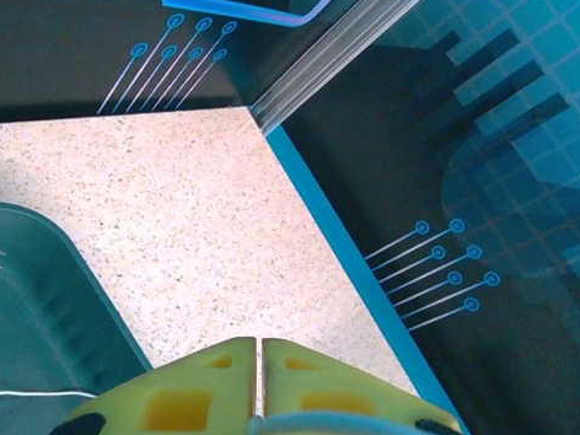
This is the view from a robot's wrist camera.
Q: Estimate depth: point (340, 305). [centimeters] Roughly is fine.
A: I'd estimate 58 centimeters.
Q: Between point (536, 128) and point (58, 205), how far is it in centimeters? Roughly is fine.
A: Around 49 centimeters.
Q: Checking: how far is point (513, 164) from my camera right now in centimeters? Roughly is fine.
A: Around 55 centimeters.
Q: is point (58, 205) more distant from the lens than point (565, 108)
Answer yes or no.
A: no
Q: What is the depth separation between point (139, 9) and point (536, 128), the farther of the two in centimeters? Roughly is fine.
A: Point (536, 128) is farther by 16 centimeters.
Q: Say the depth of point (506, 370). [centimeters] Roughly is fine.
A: Maybe 61 centimeters.
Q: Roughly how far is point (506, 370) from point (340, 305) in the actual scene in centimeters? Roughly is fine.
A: approx 22 centimeters
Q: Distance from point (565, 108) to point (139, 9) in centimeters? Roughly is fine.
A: Close to 44 centimeters.
